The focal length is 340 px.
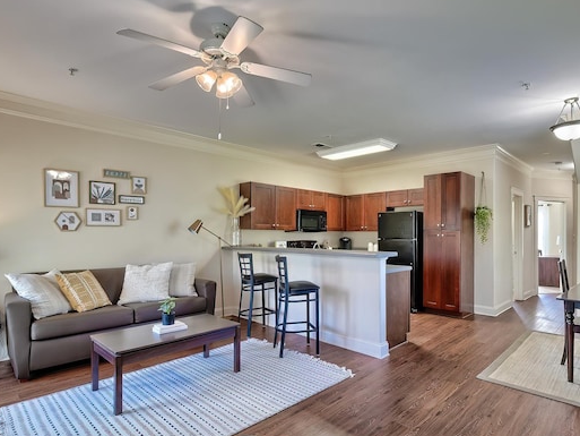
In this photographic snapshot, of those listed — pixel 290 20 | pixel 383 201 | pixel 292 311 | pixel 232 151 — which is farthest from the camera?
pixel 383 201

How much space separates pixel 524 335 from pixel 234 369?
364 cm

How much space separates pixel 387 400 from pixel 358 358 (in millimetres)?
891

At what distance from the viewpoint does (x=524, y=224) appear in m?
6.46

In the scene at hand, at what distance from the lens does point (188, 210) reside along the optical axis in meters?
5.18

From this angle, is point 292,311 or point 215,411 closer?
point 215,411

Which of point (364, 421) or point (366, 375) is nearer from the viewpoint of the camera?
point (364, 421)

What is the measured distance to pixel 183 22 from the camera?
236 cm

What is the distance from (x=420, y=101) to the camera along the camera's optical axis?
3.58 m

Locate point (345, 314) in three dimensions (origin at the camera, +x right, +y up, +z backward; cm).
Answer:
(65, -112, -390)

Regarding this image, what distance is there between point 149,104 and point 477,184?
5.01m

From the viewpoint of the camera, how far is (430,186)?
557 centimetres

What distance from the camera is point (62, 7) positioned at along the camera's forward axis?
2.22 metres

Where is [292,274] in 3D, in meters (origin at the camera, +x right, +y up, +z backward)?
(0.04, -0.77, -4.58)

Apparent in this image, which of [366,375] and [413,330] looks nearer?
[366,375]

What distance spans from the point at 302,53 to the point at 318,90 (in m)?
0.71

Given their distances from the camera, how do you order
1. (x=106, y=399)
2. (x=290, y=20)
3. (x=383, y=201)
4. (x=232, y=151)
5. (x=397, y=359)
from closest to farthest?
(x=290, y=20) → (x=106, y=399) → (x=397, y=359) → (x=232, y=151) → (x=383, y=201)

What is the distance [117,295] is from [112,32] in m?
2.94

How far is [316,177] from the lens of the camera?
710 centimetres

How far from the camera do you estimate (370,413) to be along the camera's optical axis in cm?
246

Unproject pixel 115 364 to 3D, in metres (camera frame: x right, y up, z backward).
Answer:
(-1.27, -1.07, -2.55)

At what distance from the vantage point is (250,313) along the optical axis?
172 inches

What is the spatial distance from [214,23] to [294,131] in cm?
250
